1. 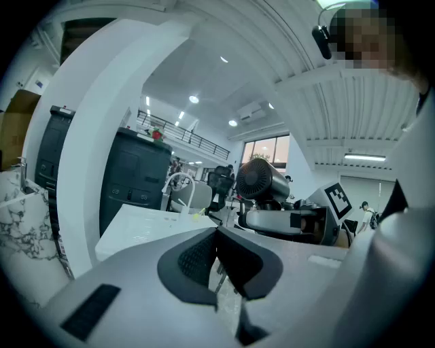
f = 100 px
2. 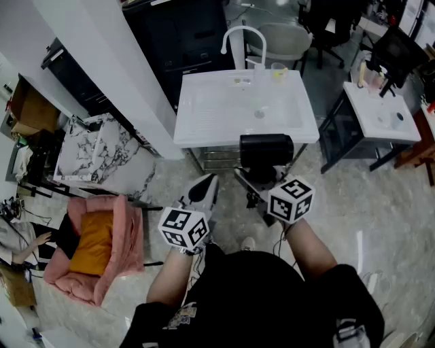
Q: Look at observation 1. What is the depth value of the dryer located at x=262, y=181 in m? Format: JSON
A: {"result_m": 0.16}
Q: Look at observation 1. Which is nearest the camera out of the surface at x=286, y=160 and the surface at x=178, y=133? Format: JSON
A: {"result": "surface at x=286, y=160"}
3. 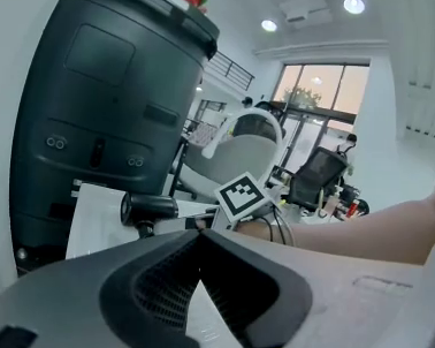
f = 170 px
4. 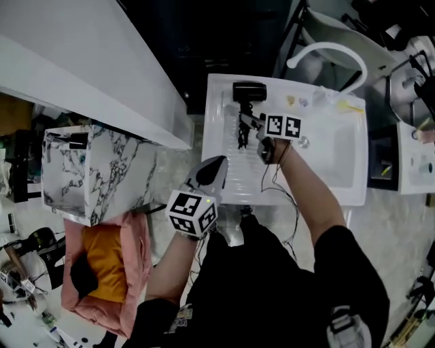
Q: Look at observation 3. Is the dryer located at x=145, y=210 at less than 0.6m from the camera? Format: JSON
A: {"result": true}
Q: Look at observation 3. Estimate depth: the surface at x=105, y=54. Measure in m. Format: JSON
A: {"result_m": 0.32}
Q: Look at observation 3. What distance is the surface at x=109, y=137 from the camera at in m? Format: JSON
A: {"result_m": 0.42}
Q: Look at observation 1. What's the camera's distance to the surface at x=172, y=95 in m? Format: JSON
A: {"result_m": 4.30}
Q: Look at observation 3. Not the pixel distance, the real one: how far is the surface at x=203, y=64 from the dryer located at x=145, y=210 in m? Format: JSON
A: {"result_m": 0.50}
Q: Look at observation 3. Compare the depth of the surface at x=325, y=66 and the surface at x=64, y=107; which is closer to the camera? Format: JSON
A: {"result": "surface at x=64, y=107"}
